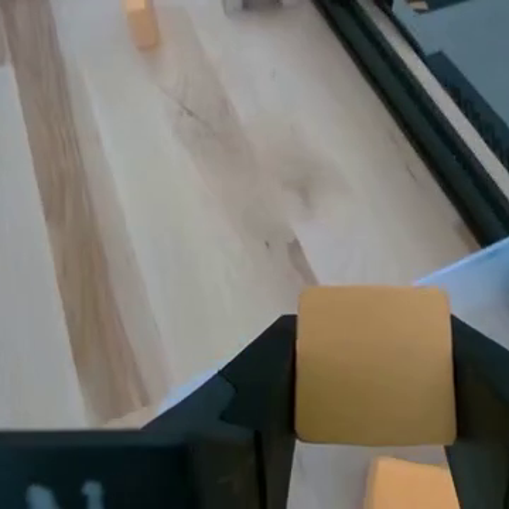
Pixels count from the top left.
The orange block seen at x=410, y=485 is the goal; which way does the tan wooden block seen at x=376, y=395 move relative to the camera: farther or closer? farther
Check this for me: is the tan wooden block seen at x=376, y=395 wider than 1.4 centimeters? yes
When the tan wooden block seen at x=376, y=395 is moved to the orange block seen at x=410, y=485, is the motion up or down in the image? down
